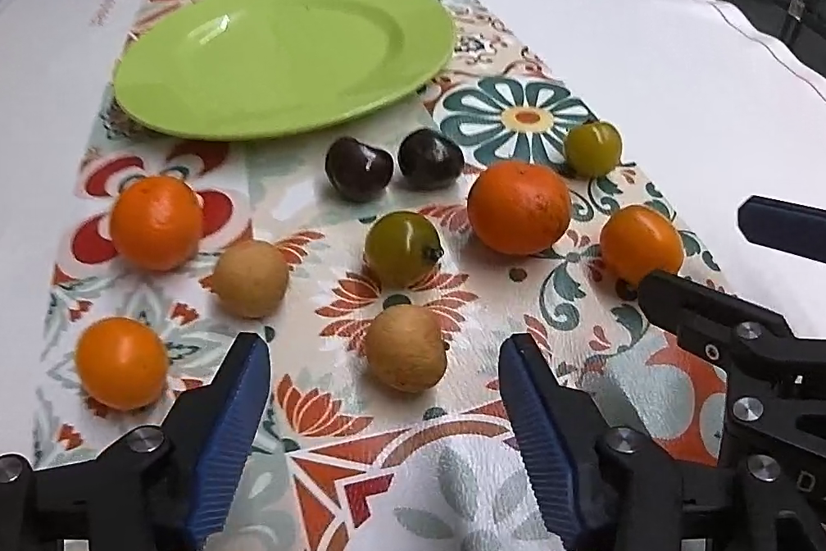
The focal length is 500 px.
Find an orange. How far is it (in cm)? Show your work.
Position in the image: (519, 207)
Opposite edges: (467, 208), (569, 208)
Size in the image = 569 − 467 = 102 px
Physical size ≈ 3.9 cm
Depth = focal length × physical size ÷ size in the image = 500 × 3.9 ÷ 102 = 19.1 cm
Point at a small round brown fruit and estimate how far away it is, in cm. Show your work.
Position in the image: (250, 280)
Opposite edges: (235, 315), (265, 242)
Size in the image = √((265 − 235)² + (315 − 242)²) = 79 px
Physical size ≈ 2.8 cm
Depth = focal length × physical size ÷ size in the image = 500 × 2.8 ÷ 79 = 17.7 cm
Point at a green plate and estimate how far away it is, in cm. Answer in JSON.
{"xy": [296, 51], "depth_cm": 31.4}
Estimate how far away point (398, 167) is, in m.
0.237
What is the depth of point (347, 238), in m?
0.209
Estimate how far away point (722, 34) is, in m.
0.367
